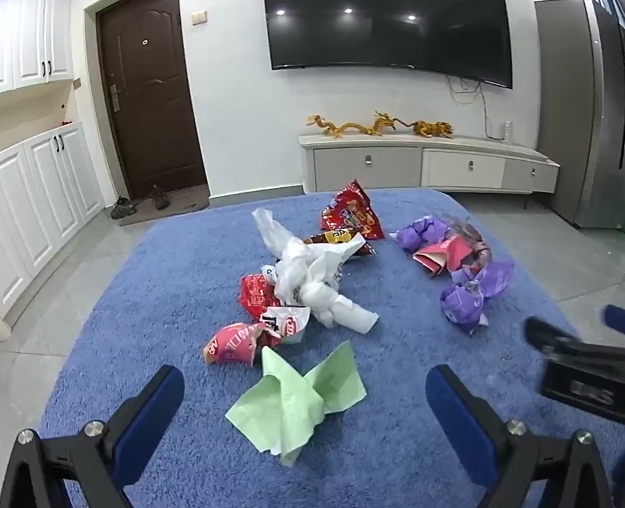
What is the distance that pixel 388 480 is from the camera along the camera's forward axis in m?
0.131

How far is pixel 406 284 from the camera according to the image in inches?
11.50

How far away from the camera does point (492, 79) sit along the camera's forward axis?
1.347 metres

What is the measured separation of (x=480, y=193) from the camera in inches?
70.24

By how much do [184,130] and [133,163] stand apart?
562 millimetres

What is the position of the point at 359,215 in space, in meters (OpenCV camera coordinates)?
(0.062, -0.051, 0.374)

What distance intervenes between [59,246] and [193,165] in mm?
1244

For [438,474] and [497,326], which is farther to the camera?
[497,326]

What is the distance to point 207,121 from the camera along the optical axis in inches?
58.43

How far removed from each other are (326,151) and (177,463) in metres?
1.393

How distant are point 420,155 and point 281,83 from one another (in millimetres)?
858

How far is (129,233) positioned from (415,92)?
205.3cm

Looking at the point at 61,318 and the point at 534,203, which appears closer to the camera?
the point at 61,318

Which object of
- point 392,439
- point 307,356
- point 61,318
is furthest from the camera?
point 61,318

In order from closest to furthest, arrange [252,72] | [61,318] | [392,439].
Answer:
[392,439], [61,318], [252,72]

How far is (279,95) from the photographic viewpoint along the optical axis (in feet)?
4.754

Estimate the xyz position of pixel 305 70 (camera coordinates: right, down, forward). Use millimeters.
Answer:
(-34, -1035, 1383)

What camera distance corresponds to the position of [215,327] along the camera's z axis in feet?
0.852

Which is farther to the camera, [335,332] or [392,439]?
[335,332]

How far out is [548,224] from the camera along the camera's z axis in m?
1.428

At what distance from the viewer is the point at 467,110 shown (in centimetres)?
153.3

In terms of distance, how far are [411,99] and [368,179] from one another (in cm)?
63.5

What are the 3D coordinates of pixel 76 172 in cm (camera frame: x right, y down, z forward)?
(-178.3, -68.0, 158.5)
